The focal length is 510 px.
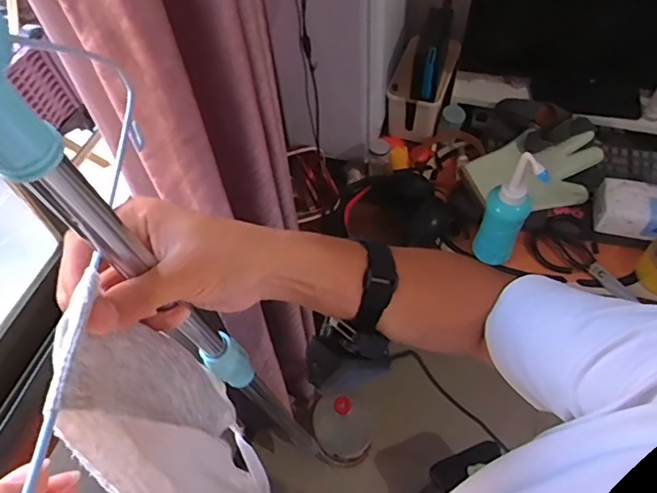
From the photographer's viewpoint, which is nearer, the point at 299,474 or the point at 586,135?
the point at 586,135

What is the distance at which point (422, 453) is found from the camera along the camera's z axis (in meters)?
1.510

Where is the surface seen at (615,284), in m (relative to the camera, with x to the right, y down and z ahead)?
(0.525, 0.069, 0.912)

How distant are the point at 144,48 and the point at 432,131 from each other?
775mm

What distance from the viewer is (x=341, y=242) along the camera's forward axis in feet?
1.125

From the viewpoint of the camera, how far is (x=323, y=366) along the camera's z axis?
35.5 centimetres

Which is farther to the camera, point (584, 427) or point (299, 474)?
point (299, 474)

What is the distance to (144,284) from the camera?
0.263 m

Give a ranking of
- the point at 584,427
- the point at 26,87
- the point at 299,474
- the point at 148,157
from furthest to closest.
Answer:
the point at 299,474
the point at 148,157
the point at 26,87
the point at 584,427

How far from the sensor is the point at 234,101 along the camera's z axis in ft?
1.946

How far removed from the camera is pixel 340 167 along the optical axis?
1.079 m

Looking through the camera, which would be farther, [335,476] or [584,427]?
[335,476]

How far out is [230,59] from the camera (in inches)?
21.84

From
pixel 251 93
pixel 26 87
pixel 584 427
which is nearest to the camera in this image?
pixel 584 427

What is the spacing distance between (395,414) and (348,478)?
22.6 centimetres

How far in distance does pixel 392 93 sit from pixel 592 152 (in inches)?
16.72

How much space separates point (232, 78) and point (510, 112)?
0.699m

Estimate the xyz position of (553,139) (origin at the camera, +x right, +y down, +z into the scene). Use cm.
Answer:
(45.4, -21.6, 101.3)

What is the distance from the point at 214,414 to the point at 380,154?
0.736 m

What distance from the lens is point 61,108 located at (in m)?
0.519

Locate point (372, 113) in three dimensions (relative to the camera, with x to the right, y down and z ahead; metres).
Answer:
(0.089, -0.271, 1.036)

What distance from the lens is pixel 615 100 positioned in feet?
3.715

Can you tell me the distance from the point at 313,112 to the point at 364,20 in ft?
0.574
